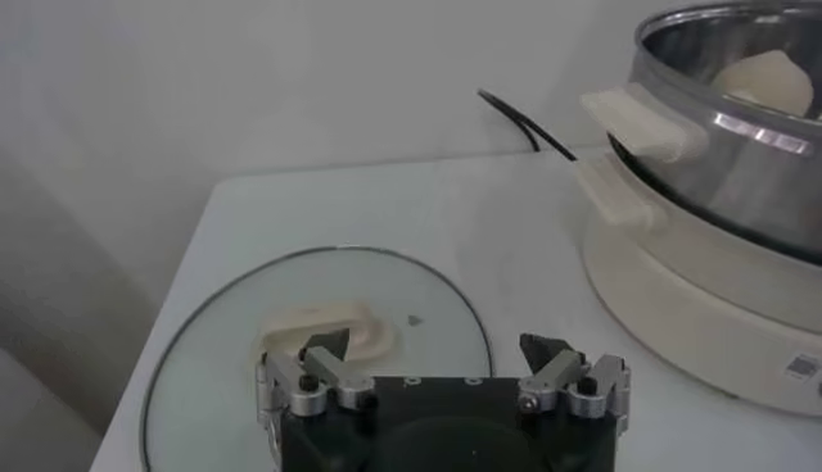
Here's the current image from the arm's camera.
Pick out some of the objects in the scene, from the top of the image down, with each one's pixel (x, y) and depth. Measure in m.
black power cord: [523, 122], 0.493 m
glass pot lid: [199, 408], 0.329 m

